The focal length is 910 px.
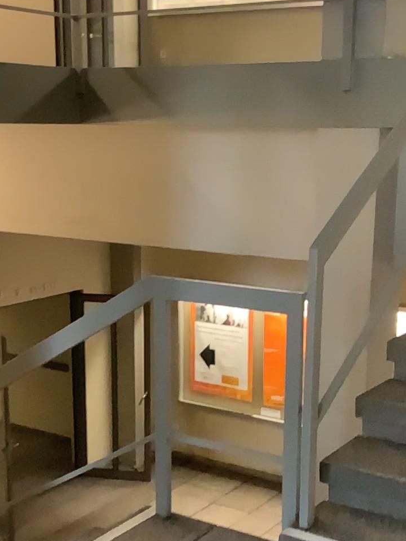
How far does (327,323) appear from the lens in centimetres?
311

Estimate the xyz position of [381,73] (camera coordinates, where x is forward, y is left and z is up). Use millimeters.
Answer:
(5015, -974, 1065)

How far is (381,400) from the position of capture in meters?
3.40

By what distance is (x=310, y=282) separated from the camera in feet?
9.86

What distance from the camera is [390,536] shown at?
2874 millimetres

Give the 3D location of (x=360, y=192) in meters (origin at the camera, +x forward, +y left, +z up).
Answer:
(3.11, -0.54, 0.26)

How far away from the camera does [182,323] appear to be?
333 cm

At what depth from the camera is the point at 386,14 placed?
4.98 m

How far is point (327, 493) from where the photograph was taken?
10.2 ft

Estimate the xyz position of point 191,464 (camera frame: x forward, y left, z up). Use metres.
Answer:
(3.45, 0.05, -0.74)

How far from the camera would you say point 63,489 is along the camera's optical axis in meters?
3.54

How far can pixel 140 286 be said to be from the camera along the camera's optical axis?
133 inches
